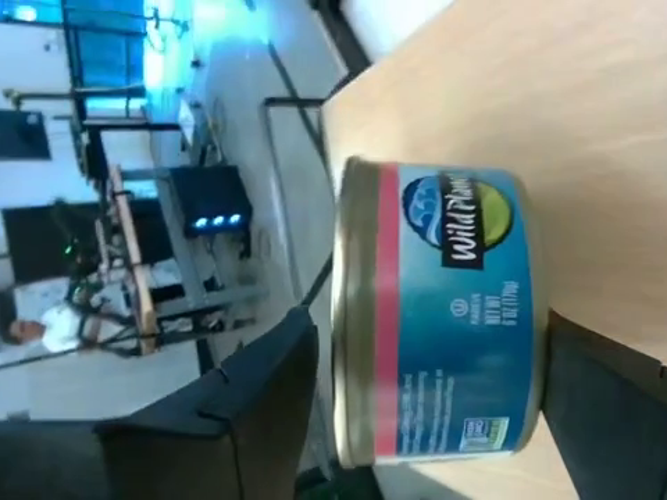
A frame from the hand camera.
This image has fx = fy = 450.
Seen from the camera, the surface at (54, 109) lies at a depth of 4.06m.
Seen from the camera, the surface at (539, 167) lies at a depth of 0.13m.
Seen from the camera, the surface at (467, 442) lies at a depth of 0.09m.
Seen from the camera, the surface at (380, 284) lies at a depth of 0.09m.
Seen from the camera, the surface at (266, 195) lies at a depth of 3.12m.
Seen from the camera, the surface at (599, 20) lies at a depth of 0.11m.
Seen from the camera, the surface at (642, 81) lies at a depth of 0.10m.
